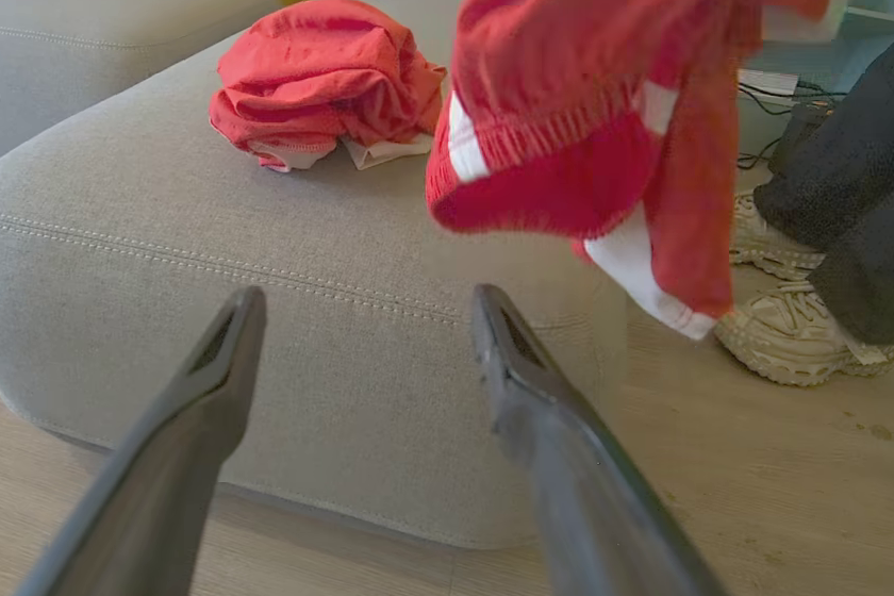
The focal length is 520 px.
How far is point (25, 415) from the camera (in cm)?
48.7
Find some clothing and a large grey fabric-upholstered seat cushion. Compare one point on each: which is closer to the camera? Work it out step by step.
Clothing: at (329, 78), depth ≈ 32.8 cm
Large grey fabric-upholstered seat cushion: at (126, 218), depth ≈ 39.2 cm
Comparison: 32.8 < 39.2
Closer to the camera: clothing
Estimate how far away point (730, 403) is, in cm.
73.9
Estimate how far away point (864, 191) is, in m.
0.804
